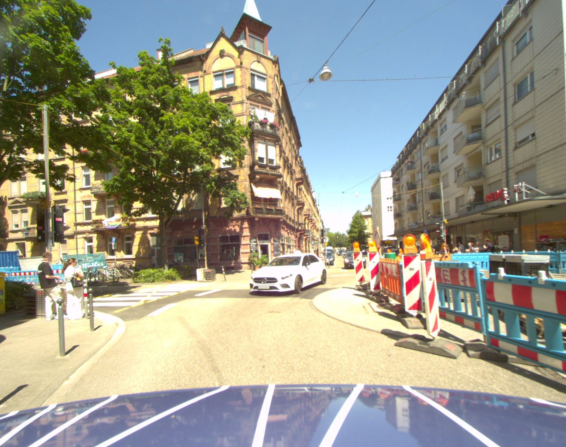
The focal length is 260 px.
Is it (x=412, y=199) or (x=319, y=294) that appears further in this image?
(x=412, y=199)

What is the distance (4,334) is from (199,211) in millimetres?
17468

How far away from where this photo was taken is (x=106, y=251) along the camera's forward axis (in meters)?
24.4

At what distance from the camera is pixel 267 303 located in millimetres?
7675

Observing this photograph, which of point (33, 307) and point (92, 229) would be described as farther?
point (92, 229)

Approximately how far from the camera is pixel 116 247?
69.5 feet

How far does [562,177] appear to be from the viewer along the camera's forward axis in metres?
14.1

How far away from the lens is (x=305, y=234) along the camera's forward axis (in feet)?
145

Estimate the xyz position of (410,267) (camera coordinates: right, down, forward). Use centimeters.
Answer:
(216, 77, 453)

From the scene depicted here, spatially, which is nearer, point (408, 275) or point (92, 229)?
point (408, 275)

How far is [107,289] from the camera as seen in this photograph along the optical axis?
13.7 meters

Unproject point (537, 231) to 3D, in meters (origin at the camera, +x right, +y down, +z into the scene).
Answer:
(14.97, 0.58, 16.20)

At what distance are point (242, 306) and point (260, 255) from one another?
42.8 ft

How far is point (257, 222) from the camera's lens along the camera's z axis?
21.3 meters

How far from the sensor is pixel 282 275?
9.00 meters

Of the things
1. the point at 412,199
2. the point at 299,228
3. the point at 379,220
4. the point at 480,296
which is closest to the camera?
the point at 480,296

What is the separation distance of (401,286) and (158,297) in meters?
8.97

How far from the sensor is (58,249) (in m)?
25.5

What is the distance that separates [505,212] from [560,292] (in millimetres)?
14958

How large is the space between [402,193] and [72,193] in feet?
151

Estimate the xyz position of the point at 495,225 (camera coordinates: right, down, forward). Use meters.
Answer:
(15.66, 0.23, 20.18)

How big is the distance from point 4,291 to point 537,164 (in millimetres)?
24882

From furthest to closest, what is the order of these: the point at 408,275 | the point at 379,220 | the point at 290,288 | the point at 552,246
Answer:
the point at 379,220
the point at 552,246
the point at 290,288
the point at 408,275
